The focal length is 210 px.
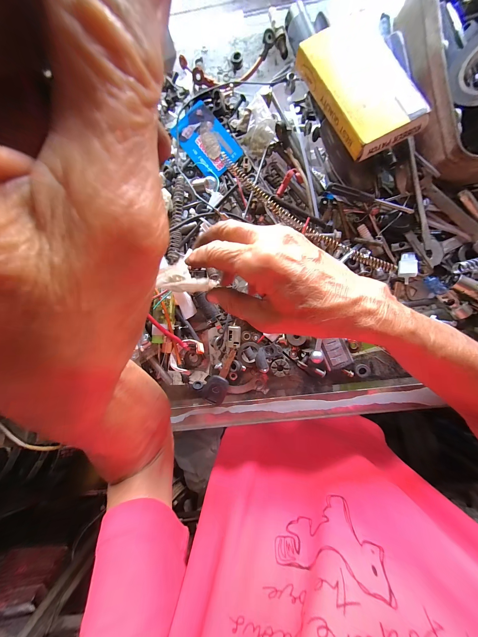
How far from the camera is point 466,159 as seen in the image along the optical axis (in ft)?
0.693

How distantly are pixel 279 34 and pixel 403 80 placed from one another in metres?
0.172

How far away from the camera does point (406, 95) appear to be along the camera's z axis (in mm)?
208

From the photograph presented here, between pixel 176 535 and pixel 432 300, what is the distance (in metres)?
0.369

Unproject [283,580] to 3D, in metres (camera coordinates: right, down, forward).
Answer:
(0.038, 0.224, 0.183)

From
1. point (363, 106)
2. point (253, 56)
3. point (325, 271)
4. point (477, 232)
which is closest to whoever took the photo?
point (325, 271)

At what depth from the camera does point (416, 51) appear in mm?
233

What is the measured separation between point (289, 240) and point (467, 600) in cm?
27.2

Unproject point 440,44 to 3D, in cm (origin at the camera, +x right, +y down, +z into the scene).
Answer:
(19.9, -27.0, 21.1)

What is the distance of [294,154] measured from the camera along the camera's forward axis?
264 mm

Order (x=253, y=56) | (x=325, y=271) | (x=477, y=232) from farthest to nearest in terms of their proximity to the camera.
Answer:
(x=253, y=56) → (x=477, y=232) → (x=325, y=271)

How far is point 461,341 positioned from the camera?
0.570 ft

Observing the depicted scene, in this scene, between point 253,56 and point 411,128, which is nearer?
point 411,128

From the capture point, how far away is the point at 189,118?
0.267 m

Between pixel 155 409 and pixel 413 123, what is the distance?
0.365 metres

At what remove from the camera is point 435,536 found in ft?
0.574

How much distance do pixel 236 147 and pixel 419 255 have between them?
25.4 cm

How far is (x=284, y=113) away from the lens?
27.3 cm

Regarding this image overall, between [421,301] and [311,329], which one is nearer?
[311,329]

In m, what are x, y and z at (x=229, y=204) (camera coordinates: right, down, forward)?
(-0.012, -0.148, 0.278)

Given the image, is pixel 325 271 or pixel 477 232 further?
pixel 477 232

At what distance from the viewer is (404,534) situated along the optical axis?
0.185 meters
